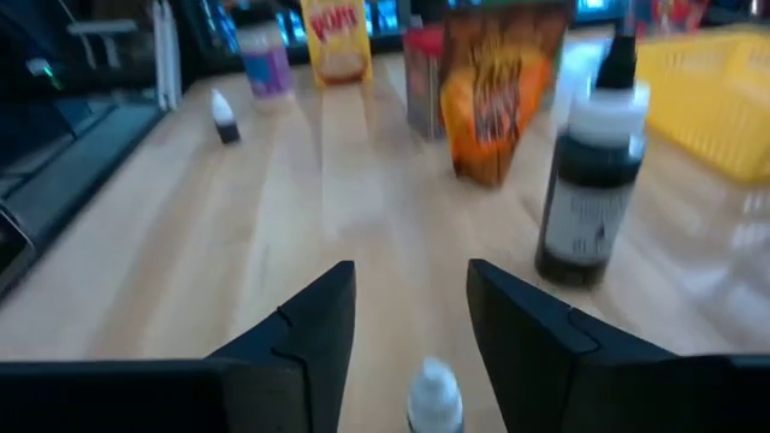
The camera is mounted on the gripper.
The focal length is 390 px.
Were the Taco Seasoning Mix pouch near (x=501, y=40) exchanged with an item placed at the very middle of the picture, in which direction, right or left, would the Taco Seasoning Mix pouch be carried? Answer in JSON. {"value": "left"}
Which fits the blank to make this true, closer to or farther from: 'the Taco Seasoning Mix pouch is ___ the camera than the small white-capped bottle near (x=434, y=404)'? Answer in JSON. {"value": "farther from"}
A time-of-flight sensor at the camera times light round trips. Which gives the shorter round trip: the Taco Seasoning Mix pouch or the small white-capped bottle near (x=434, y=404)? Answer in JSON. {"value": "the small white-capped bottle"}
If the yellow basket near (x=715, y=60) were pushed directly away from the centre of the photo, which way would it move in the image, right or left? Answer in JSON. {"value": "right"}
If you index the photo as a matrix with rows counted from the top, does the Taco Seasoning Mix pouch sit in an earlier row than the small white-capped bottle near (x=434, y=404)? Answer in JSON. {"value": "yes"}
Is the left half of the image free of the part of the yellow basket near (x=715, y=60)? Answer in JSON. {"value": "yes"}
